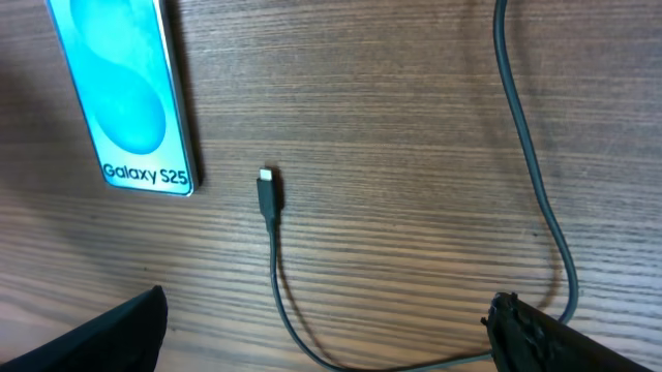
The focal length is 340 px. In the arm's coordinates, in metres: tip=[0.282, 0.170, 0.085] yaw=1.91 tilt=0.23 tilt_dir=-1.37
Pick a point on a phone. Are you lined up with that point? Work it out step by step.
Phone: pixel (114, 31)
Going straight down, the gripper lands at: (368, 182)
Error right in the picture ≈ -0.136 m
Error up in the picture ≈ 0.075 m
Picture right, in the arm's axes = (cos(yaw), sin(yaw)) = (cos(1.91), sin(1.91)) = (-0.333, 0.943)
Picture up, in the arm's axes = (-sin(yaw), cos(yaw)) = (-0.943, -0.333)
Move = error right × picture right + error up × picture up = -0.136 × (-0.333, 0.943) + 0.075 × (-0.943, -0.333) = (-0.025, -0.153) m
Target = tip + move = (0.282, 0.170) + (-0.025, -0.153) = (0.257, 0.017) m
Distance to move = √((-0.025)² + (-0.153)²) = 0.155 m
Lined up (within 0.02 m)? 0.155 ≥ 0.02, so no
